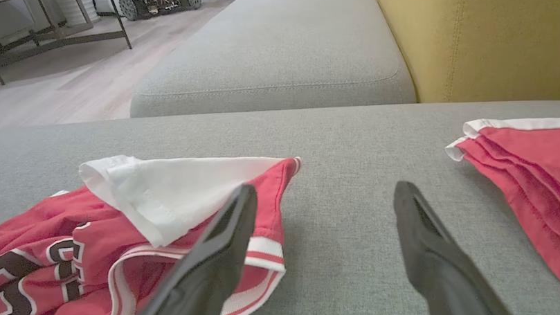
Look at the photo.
Input: Tell me which of the cushion @ (311, 38) and the jersey @ (14, 277) is more distant from the lens.
Options: the cushion | the jersey
Output: the cushion
Input: Depth reading at the surface at (158, 174)?
Options: 3 centimetres | 11 centimetres | 22 centimetres | 6 centimetres
Output: 22 centimetres
Input: I want to know how far the surface at (466, 237) is from the camera.
Options: 31 centimetres | 22 centimetres | 16 centimetres
Output: 22 centimetres
